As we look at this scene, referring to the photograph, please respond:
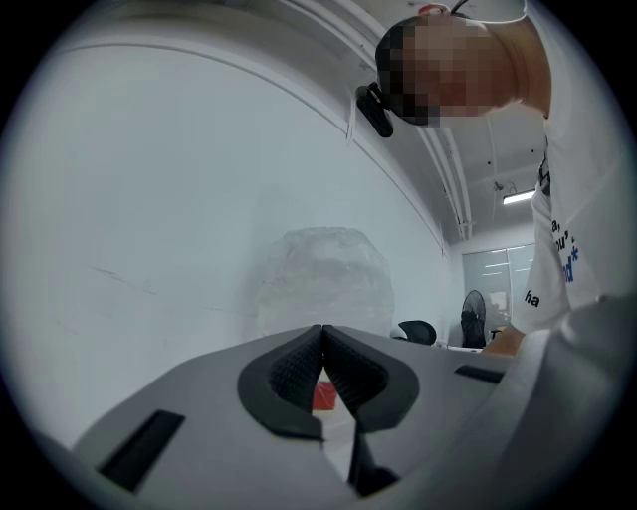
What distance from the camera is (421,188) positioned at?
1708 millimetres

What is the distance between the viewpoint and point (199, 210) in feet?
0.928

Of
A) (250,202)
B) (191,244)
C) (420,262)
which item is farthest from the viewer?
(420,262)

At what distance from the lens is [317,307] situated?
0.603 feet

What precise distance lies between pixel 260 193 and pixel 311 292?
32.9 cm

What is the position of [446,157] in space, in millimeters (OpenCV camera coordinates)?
(1364, -1027, 1164)

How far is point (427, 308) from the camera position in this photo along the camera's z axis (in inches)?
46.59

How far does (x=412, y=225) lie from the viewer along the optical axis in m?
1.159

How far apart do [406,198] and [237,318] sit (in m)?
1.456

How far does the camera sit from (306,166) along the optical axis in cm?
50.3

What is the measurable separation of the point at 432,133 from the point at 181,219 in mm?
1854

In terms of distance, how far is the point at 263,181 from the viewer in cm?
39.4

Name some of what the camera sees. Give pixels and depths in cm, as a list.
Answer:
- wrapped bottle [323, 283]: 18.8 cm

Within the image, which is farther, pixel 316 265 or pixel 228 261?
pixel 228 261

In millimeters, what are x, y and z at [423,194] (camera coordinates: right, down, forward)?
(1403, -789, 1718)

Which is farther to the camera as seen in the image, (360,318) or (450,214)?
(450,214)

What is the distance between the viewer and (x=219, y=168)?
0.319 metres

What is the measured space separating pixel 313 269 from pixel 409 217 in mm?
1268
